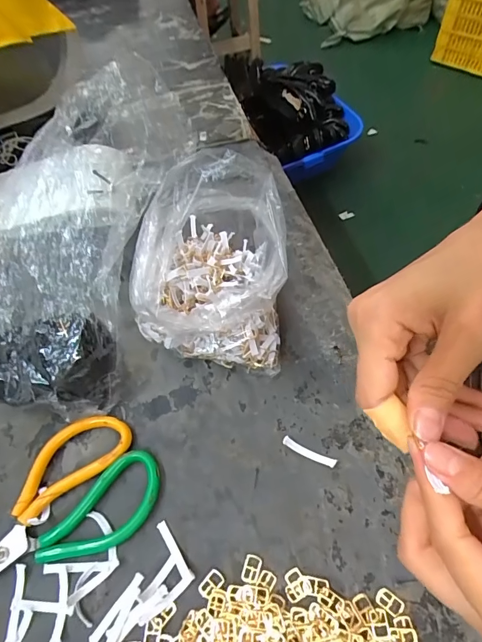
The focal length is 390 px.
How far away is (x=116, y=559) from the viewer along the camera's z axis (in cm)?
27.9

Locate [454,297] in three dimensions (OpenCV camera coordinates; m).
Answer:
(0.093, -0.010, 0.169)

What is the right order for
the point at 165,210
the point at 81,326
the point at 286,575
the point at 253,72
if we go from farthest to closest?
the point at 253,72 → the point at 165,210 → the point at 81,326 → the point at 286,575

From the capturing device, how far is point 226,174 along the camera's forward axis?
1.089 feet

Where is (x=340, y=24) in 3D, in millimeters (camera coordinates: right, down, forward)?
(480, -1406, 1976)

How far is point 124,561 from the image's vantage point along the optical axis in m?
0.280

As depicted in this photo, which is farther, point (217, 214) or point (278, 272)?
point (217, 214)

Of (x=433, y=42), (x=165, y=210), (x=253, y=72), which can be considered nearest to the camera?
(x=165, y=210)

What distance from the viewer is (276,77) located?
138.6 cm

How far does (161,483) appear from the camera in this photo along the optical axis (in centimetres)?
30.6

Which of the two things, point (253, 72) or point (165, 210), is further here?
point (253, 72)

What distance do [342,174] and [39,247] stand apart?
1360 mm

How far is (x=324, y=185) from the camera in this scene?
145.7 centimetres

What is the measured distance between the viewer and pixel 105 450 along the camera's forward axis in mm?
327

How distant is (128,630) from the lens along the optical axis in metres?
0.256

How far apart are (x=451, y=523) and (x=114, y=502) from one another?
0.247 meters

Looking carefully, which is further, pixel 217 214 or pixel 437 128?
pixel 437 128

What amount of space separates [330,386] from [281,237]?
134 mm

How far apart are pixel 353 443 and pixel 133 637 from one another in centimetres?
21.1

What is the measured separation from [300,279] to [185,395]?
0.166 m

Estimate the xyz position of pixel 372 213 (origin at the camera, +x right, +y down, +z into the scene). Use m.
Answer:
(0.503, -0.404, 1.510)

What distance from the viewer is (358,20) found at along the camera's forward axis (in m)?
1.972

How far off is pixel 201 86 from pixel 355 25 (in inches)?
73.76
